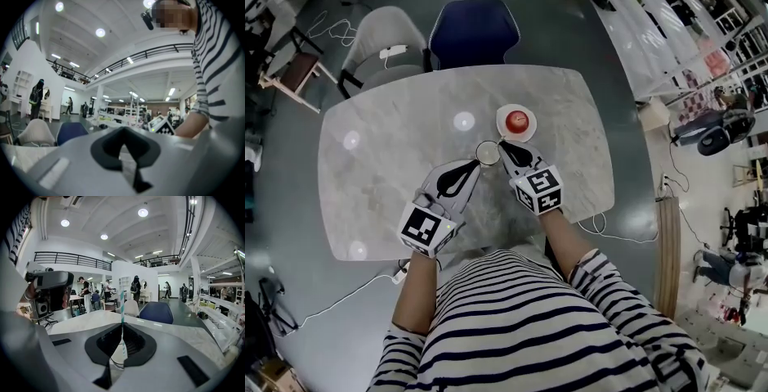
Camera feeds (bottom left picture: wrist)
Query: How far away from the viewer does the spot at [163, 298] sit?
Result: roughly 4.30 m
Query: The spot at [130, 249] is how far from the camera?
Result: roughly 5.67 m
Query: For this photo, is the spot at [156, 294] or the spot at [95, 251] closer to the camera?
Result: the spot at [156, 294]
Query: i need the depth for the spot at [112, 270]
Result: roughly 4.83 m
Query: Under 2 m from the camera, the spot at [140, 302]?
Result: no
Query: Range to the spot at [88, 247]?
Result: roughly 3.37 m
